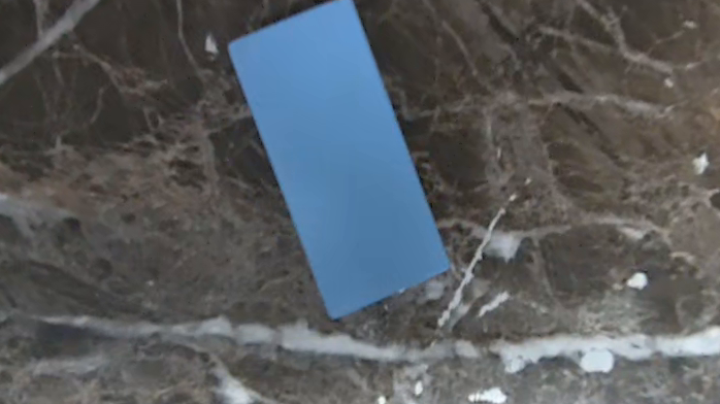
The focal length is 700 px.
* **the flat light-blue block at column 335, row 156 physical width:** 29 millimetres
